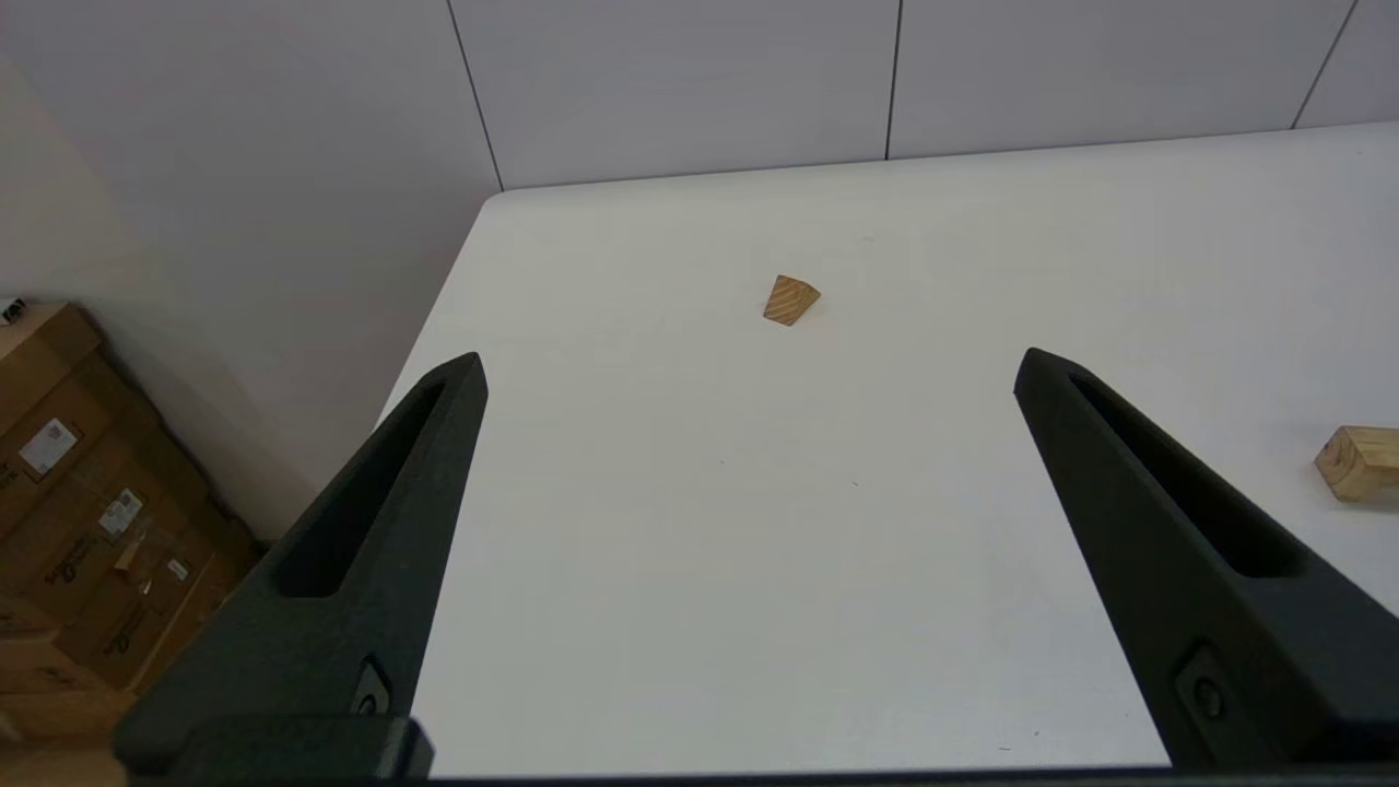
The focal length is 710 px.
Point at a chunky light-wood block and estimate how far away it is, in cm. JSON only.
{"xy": [1358, 460], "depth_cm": 36.1}
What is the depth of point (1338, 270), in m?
0.53
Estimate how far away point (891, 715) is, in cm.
31.4
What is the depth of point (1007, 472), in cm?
41.0
